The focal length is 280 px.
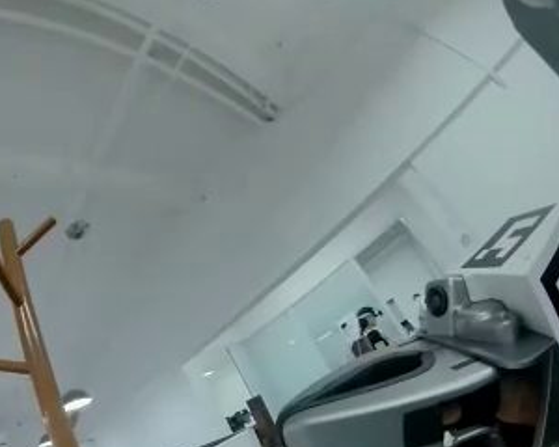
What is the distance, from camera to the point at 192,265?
11.419ft

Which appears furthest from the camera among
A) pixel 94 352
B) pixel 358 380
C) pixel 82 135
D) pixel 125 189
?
pixel 94 352

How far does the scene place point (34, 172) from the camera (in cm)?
191.4

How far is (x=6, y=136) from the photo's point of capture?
160.0cm

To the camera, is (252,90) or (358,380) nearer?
(358,380)

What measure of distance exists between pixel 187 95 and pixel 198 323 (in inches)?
103.10

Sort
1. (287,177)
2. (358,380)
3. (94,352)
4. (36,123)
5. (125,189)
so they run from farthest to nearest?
(94,352) → (287,177) → (125,189) → (36,123) → (358,380)

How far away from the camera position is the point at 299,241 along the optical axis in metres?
3.070

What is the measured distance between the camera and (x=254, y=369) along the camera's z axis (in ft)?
15.939

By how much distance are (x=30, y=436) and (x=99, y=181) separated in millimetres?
6386

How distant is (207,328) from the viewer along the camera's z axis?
3.364m

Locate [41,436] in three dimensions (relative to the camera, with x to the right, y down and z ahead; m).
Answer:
(-5.024, 4.571, 3.431)

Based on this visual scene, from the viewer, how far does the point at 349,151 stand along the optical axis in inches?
116.96

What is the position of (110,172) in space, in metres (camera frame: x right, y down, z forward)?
(-1.547, -0.595, 2.493)

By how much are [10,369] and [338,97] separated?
10.952 ft

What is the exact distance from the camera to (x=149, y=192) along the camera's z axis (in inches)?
117.03

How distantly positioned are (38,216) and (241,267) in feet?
7.454

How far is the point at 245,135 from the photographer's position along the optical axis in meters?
3.394

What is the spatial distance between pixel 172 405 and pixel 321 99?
4.765 metres

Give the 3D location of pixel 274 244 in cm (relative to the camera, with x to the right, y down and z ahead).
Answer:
(-4.6, 22.4, 316.1)

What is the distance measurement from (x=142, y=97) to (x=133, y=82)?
17.7 cm

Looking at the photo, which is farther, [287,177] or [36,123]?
[287,177]

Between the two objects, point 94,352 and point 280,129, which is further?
point 94,352
